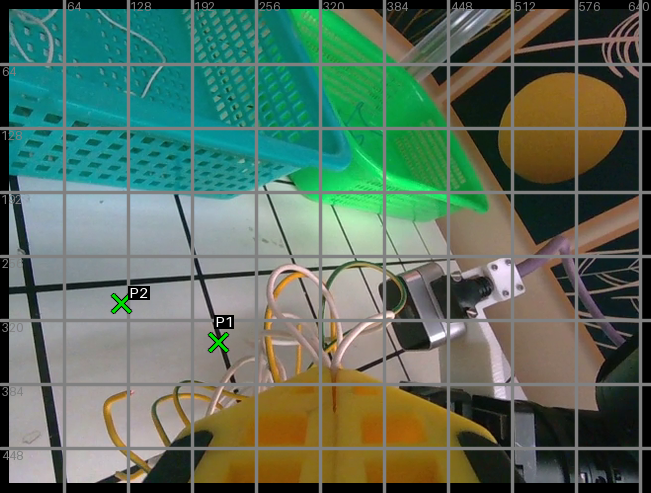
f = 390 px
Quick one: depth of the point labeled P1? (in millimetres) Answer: Close to 259 mm.
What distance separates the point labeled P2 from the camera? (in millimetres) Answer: The point labeled P2 sits about 225 mm away.
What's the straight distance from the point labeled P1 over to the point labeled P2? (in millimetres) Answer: They're about 66 mm apart.
